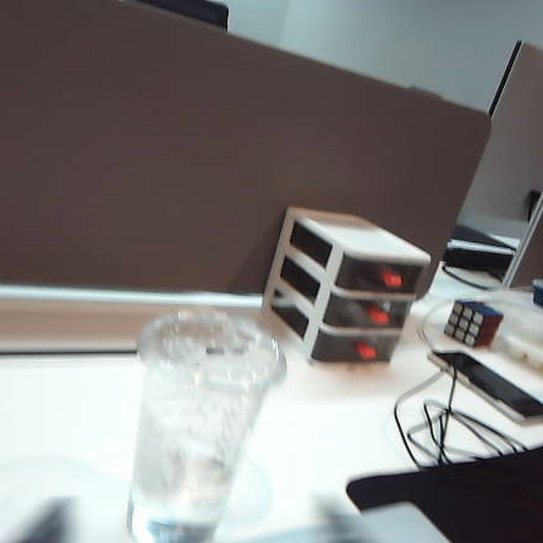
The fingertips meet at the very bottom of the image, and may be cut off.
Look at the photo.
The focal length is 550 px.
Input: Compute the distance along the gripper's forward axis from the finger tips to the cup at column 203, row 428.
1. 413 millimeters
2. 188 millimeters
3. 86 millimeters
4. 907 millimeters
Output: 2.
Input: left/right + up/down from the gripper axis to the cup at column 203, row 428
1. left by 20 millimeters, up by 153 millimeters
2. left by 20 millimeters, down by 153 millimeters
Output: 2.
